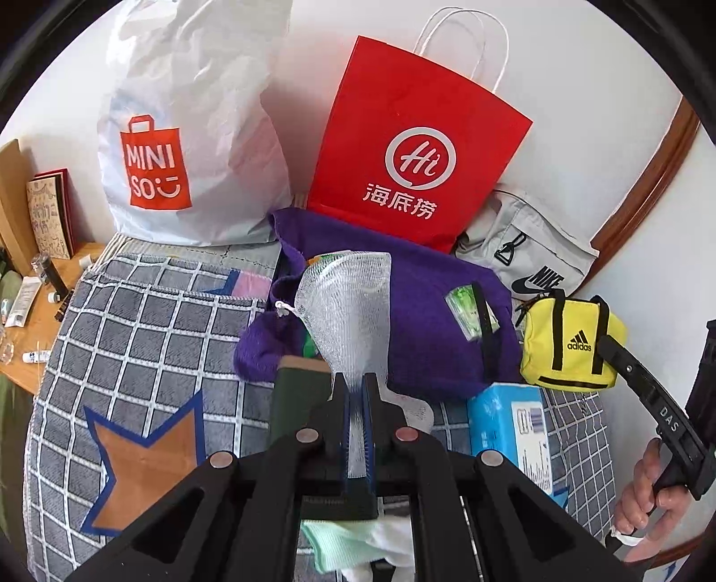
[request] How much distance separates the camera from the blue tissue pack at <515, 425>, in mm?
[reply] 231 millimeters.
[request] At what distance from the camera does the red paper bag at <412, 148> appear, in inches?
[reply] 11 inches.
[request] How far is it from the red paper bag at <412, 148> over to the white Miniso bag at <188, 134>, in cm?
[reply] 23 centimeters.
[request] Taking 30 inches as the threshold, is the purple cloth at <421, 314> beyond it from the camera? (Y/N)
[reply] N.
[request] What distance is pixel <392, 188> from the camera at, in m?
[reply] 0.31 meters.
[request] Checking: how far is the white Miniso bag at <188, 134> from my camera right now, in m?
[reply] 0.16 meters.
